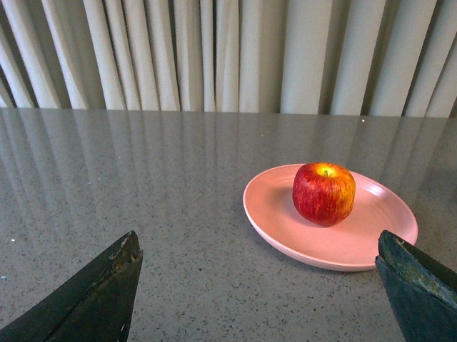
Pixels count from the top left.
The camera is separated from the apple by 0.304 meters.
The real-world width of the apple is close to 0.066 meters.
